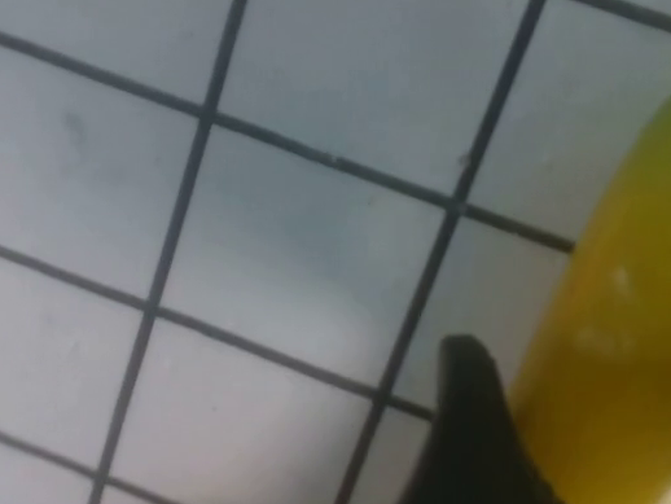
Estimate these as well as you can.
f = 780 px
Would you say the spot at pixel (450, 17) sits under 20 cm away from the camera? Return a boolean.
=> true
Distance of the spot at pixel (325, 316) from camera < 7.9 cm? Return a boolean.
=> false
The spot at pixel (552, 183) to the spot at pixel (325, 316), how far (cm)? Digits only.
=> 4.8
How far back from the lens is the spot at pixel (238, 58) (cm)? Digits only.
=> 14.2
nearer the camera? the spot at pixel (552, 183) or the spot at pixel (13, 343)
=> spot at pixel (552, 183)
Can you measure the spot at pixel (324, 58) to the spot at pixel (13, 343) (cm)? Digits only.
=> 8.5
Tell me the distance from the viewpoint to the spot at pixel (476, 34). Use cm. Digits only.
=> 13.5
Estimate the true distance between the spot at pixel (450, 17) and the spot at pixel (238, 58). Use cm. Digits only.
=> 3.8
